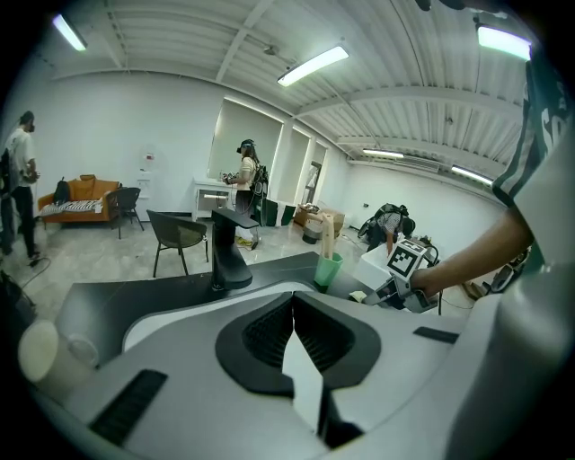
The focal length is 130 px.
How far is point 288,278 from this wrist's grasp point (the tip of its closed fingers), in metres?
0.310

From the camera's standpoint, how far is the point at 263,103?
2434 millimetres

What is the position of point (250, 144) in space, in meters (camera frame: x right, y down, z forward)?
(-0.540, -1.146, 1.662)

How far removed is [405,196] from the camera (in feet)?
11.517

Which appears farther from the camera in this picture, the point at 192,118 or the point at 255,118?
the point at 255,118

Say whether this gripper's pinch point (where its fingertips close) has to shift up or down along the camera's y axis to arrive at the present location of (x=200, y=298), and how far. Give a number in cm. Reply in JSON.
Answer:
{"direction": "down", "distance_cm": 10.3}

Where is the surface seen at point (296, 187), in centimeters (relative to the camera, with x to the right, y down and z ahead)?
(22.9, -123.1, 407.1)

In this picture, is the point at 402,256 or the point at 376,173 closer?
the point at 402,256

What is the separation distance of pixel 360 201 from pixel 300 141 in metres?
3.068

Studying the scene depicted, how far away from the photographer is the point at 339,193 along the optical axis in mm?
5158

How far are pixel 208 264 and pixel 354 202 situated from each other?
515.3 cm

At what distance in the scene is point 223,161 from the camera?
8.334ft

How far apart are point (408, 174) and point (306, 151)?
3355 mm

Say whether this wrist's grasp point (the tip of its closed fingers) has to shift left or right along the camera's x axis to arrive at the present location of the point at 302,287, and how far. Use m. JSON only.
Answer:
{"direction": "right", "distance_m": 0.030}

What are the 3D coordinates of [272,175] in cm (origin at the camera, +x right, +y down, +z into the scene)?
(-43.6, -134.5, 338.6)

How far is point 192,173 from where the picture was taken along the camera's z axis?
2.209 metres

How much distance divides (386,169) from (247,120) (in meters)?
4.523

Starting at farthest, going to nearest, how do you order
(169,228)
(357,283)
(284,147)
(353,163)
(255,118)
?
(353,163), (284,147), (255,118), (169,228), (357,283)

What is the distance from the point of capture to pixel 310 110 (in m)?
2.422

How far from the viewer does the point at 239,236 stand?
7.175 feet

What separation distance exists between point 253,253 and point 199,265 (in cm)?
73.5

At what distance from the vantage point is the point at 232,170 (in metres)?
2.733

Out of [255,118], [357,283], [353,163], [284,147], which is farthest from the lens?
[353,163]

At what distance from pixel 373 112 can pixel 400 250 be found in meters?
3.241

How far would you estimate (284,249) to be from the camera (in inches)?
87.27

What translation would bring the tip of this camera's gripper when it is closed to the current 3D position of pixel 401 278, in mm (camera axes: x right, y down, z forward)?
(228, 54, 120)

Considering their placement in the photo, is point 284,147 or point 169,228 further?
point 284,147
